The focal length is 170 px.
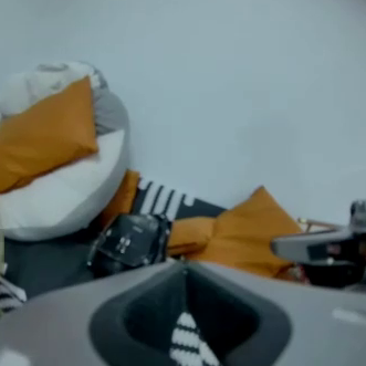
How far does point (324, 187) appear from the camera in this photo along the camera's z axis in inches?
29.96

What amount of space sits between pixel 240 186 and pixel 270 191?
165 mm

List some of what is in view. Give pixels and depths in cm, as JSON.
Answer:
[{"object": "backpack", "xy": [129, 242], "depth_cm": 58.8}]

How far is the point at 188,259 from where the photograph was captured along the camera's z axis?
68.8 centimetres

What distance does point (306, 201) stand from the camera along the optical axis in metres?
0.80

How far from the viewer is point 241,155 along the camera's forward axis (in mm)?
814

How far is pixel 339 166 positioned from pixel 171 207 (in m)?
0.95

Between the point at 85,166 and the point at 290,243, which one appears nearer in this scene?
the point at 290,243

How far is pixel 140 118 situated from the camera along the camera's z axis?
869 millimetres

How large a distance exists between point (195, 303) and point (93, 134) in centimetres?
56.0

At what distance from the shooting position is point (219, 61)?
0.74 meters

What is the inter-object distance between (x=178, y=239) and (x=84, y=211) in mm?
366

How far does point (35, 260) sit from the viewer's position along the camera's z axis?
1.531 feet

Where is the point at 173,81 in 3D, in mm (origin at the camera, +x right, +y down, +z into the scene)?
(-53, -539, 798)

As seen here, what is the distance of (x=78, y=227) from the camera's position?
570 mm

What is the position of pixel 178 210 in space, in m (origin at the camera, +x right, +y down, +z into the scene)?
(-0.022, 0.141, 0.840)

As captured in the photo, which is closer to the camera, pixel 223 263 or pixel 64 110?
pixel 64 110

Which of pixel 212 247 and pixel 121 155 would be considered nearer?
pixel 121 155
